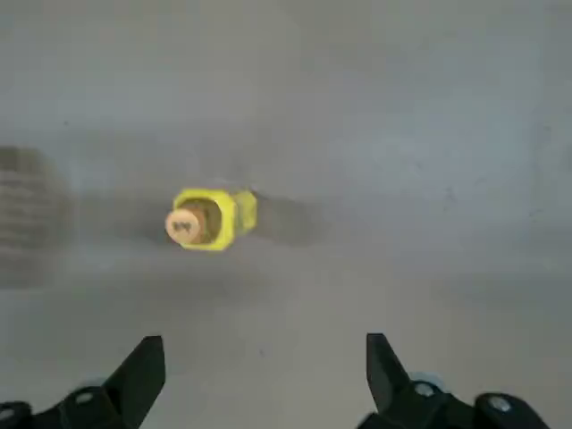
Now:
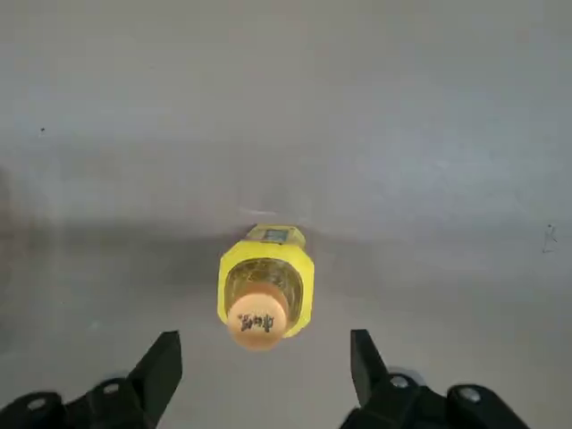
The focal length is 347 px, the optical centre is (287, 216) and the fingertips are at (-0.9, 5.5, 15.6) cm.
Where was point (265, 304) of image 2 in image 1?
[187, 216]
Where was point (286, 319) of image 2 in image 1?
[201, 226]
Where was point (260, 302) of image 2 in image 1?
[184, 215]
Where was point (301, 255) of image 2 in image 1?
[224, 195]
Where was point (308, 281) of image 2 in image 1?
[228, 212]
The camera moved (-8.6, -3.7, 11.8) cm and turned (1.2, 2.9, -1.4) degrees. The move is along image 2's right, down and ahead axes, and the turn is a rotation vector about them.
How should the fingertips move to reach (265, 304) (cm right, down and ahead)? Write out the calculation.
Same point in image 1: (187, 216)
Lens distortion: small
Corrected for the turn = (187, 216) rotated by (-1.2, -2.9, 1.4) degrees = (168, 221)
Disparity in x = 168 − 265 = -97 px
Pixels from centre = 168 − 287 = -119 px
Depth = (focal length × move right − pixels from centre × move ahead) / disparity = (347 × (-8.6) − (-119) × 11.8) / (-97) = (-2984.2 − (-1404.2)) / (-97) = -1580 / (-97) = 16.3 cm
Right of the camera = (x − centre x) × depth / focal length = (265 − 287) × 16.3 / 347 = -1.0 cm
Down from the camera = (y − centre y) × depth / focal length = (304 − 216) × 16.3 / 347 = 4.1 cm
Offset = (right, down, depth) − fingertips = (-1.0, 4.1, 16.3) − (-0.9, 5.5, 15.6) = (-0.1, -1.4, 0.7) cm
Between the fingers? maybe
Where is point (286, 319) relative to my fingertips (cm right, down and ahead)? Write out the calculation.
Same point in image 1: (201, 226)
Lens distortion: small
Corrected for the turn = (201, 226) rotated by (-1.2, -2.9, 1.4) degrees = (182, 231)
Disparity in x = 182 − 286 = -104 px
Pixels from centre = 182 − 287 = -105 px
Depth = (focal length × move right − pixels from centre × move ahead) / disparity = (347 × (-8.6) − (-105) × 11.8) / (-104) = (-2984.2 − (-1239)) / (-104) = -1745.2 / (-104) = 16.8 cm
Right of the camera = (x − centre x) × depth / focal length = (286 − 287) × 16.8 / 347 = 0.0 cm
Down from the camera = (y − centre y) × depth / focal length = (319 − 216) × 16.8 / 347 = 5.0 cm
Offset = (right, down, depth) − fingertips = (0.0, 5.0, 16.8) − (-0.9, 5.5, 15.6) = (0.9, -0.5, 1.2) cm
Between the fingers? maybe
